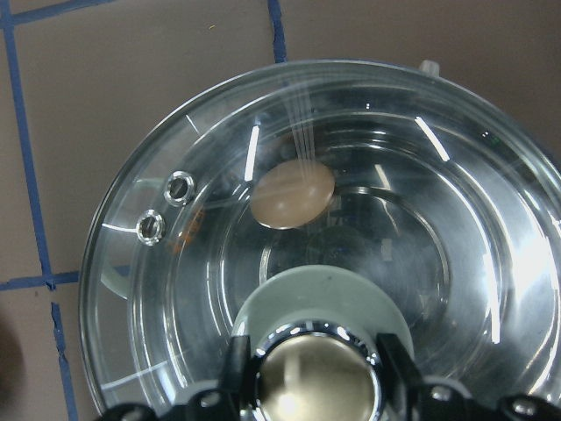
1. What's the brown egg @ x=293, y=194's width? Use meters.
0.061 metres
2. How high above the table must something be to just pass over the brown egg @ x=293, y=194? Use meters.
0.075 metres
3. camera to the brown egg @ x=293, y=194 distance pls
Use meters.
0.272 metres
